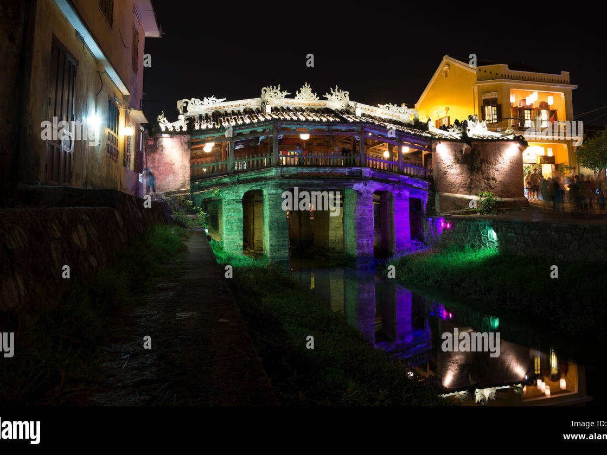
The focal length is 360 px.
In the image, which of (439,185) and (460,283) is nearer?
(460,283)

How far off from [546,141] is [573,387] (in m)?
27.5

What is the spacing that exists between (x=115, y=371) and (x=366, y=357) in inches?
176

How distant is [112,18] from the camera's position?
10158mm

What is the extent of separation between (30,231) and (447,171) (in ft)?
77.2

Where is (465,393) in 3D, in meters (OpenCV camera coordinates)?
(2.98, 3.07, 6.56)

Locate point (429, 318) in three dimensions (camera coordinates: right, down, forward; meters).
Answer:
(4.08, 2.96, 11.58)

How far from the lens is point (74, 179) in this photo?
27.4ft

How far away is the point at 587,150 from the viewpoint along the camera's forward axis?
26674 mm

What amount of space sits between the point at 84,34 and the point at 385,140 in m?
16.1

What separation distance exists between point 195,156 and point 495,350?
19256 mm

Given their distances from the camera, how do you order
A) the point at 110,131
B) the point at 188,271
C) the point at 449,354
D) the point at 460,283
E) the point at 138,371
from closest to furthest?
1. the point at 138,371
2. the point at 188,271
3. the point at 449,354
4. the point at 110,131
5. the point at 460,283

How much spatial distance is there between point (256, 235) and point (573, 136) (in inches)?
1031

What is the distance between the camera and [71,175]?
8147mm

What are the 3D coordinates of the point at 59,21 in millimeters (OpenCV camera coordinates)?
(-4852, -4099, 7265)

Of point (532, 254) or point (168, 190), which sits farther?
point (168, 190)

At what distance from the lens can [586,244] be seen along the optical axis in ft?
35.8

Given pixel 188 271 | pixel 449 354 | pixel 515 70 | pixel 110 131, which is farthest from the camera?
pixel 515 70

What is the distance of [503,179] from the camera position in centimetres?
2382

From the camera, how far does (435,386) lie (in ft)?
20.0

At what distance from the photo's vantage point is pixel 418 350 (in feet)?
29.6

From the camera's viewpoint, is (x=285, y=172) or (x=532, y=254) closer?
(x=532, y=254)

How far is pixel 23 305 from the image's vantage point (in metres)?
2.57
